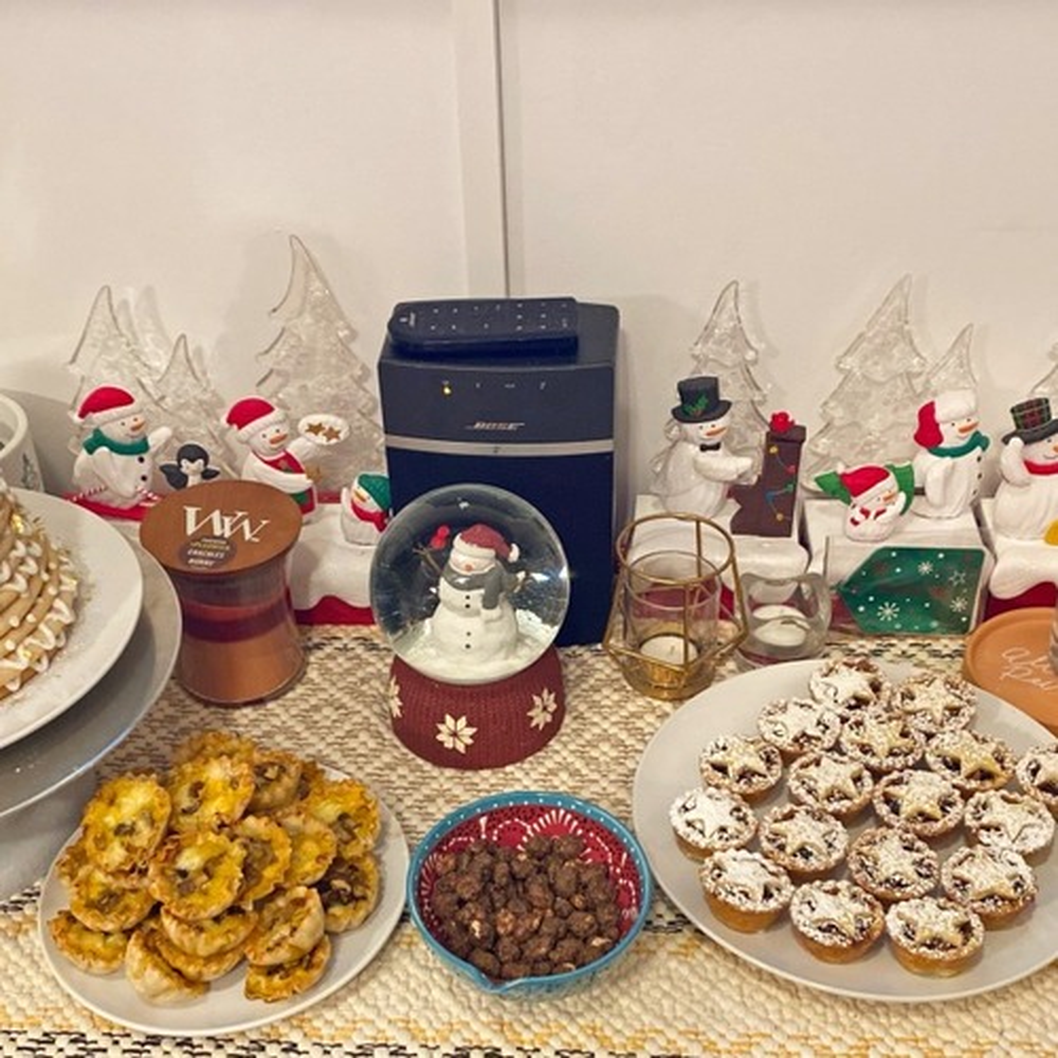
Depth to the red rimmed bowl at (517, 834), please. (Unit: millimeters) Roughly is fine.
~1069 mm
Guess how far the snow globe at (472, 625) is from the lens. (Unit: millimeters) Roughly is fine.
~1102 mm
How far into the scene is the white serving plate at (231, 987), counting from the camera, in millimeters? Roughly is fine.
~1003 mm
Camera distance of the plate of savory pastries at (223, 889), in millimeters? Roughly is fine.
~983 mm
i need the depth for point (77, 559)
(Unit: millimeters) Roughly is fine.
~1064 mm
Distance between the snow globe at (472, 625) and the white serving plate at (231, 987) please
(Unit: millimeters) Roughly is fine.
~225 mm
